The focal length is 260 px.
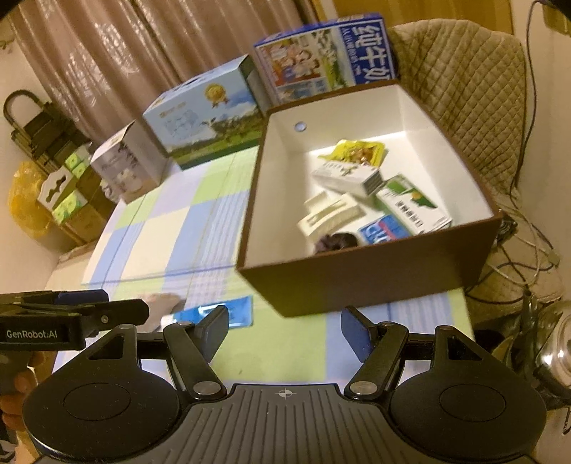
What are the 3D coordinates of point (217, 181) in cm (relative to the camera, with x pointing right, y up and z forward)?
(-15.0, 14.9, 57.4)

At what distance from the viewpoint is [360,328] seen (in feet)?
0.334

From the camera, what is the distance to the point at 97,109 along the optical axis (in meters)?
1.347

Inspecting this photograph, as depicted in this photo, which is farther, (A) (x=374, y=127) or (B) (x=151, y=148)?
(B) (x=151, y=148)

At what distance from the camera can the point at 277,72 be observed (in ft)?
1.651

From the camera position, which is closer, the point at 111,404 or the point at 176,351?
the point at 111,404

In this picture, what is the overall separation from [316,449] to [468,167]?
28.4 centimetres

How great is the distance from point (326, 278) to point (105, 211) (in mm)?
1365

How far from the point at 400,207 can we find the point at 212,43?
1.415 metres

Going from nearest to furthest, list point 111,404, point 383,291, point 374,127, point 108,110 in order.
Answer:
point 111,404, point 383,291, point 374,127, point 108,110

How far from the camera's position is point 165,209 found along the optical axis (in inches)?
23.32

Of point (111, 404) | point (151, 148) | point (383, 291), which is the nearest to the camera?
point (111, 404)

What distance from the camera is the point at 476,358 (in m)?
0.062

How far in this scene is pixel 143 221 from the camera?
0.601 m

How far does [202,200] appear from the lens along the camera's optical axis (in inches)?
21.63

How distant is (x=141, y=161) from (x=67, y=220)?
3.058 ft

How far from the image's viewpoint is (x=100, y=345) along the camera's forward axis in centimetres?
6.7

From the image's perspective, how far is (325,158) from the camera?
475 millimetres

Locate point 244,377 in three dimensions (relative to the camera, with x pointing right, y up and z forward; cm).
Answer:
(-4.8, -15.5, 29.2)

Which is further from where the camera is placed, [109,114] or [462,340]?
[109,114]

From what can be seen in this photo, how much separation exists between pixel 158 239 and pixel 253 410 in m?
0.553

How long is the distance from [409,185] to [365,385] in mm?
339

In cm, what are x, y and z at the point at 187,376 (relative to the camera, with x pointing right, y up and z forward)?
(-2.6, -3.4, 6.1)
